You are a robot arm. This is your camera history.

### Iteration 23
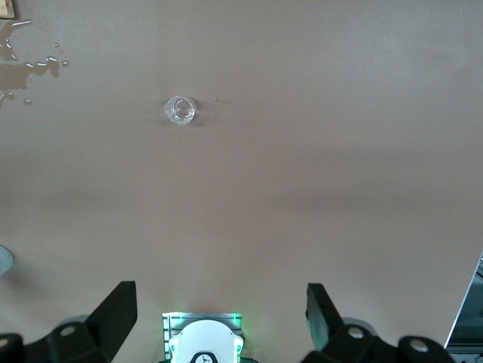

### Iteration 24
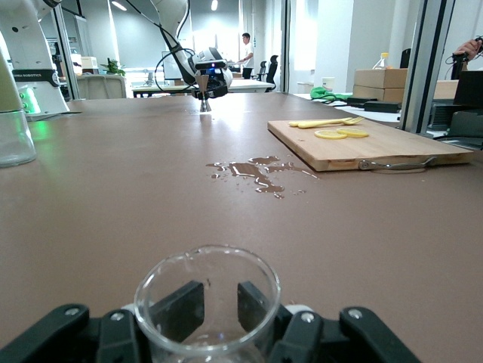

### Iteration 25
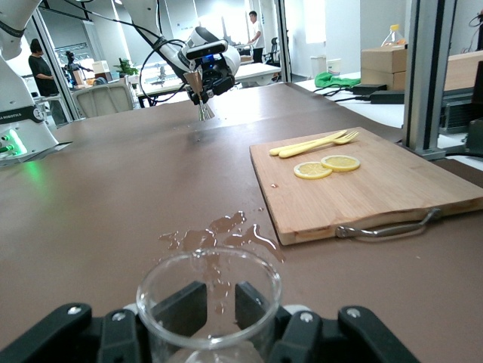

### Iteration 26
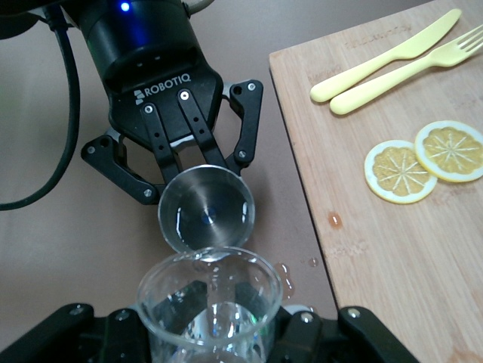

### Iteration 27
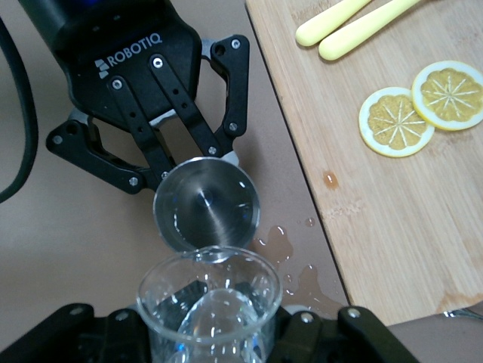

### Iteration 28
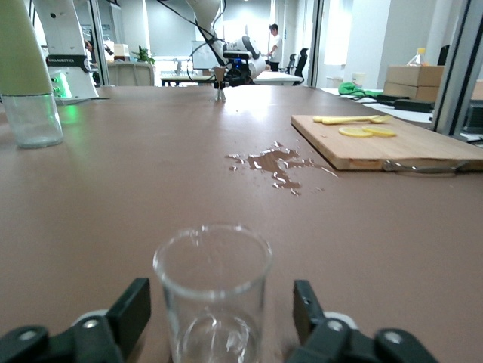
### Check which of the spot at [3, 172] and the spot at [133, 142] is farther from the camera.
spot at [133, 142]

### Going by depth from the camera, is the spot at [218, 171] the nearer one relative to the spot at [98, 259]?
No.

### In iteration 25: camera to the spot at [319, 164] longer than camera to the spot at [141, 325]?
Yes.

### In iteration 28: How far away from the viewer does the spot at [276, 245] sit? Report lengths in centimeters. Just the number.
23.0

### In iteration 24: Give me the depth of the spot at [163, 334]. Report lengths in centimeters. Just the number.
9.4

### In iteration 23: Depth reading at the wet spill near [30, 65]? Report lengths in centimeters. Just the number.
51.9

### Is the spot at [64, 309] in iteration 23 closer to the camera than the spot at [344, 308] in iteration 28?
No.

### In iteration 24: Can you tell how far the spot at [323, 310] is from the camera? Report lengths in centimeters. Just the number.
17.2

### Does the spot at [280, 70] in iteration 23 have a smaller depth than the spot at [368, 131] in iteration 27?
No.

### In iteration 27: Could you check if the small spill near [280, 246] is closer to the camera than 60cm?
Yes.

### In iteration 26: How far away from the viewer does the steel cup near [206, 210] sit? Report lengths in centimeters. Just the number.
16.8

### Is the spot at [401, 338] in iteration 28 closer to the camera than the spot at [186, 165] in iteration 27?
Yes.

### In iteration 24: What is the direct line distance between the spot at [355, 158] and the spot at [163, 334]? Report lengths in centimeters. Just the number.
36.4

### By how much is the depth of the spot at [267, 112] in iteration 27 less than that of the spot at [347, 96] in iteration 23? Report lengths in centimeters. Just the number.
28.1

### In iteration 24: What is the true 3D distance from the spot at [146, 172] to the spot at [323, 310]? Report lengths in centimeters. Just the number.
31.9

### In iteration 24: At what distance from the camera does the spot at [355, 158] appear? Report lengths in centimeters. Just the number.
39.9

